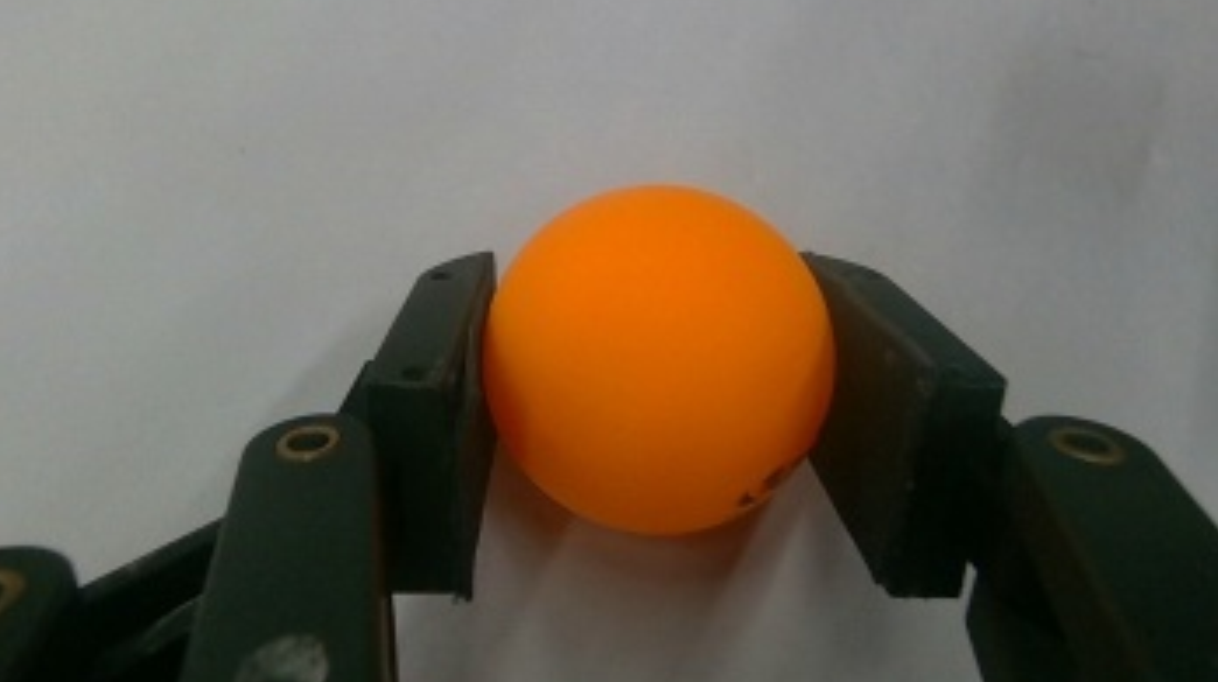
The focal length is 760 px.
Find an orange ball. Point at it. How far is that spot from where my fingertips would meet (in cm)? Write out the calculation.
Where the fingertips would meet: pixel (636, 351), depth ≈ 11.2 cm
Orange ball: pixel (656, 327), depth ≈ 7.1 cm
Ahead = object depth - fingertip depth = 7.1 - 11.2 = -4.1 cm
Right of the fingertips ≈ -0.2 cm
Down from the fingertips ≈ -0.5 cm
Distance = sqrt(ahead^2 + right^2 + down^2) = sqrt((-4.1)^2 + (-0.2)^2 + (-0.5)^2) = 4.1 cm
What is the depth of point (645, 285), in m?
0.072
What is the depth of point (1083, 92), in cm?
14.5
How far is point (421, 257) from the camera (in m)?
0.121
